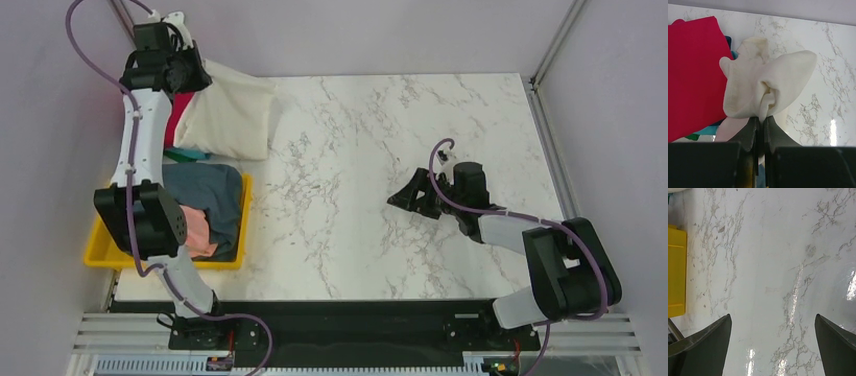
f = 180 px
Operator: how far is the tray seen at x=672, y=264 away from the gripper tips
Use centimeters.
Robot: around 37.1 cm
